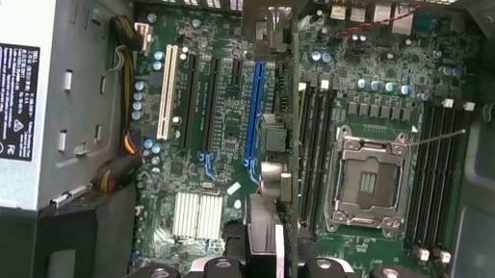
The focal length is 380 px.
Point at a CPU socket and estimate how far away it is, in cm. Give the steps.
Location: (367, 184)
Edge pixels: (363, 226), (372, 139)
Size in the image = √((372 - 363)² + (226 - 139)²) = 87 px
Actual size ≈ 8.3 cm
Distance = focal length · actual size / size in the image = 380 · 8.3 / 87 = 36.3 cm
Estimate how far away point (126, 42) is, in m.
0.292
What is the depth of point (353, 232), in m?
0.365
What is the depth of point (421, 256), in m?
0.348
